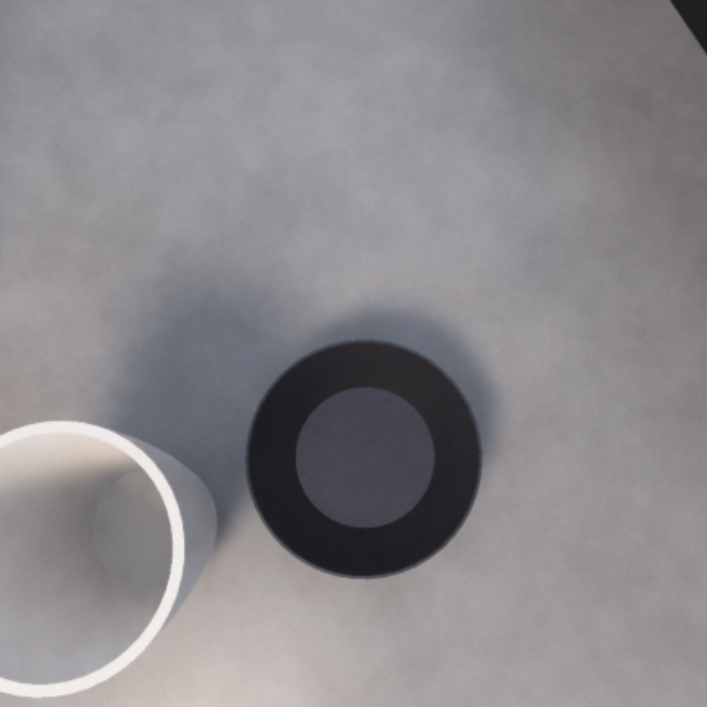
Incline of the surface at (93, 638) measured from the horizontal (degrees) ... 83 deg
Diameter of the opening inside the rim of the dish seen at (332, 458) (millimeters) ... 112 mm
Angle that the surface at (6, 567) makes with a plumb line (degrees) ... 7 deg
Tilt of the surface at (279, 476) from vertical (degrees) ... 41 deg
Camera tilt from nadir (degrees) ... 10 deg
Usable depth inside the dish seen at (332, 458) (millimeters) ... 27 mm
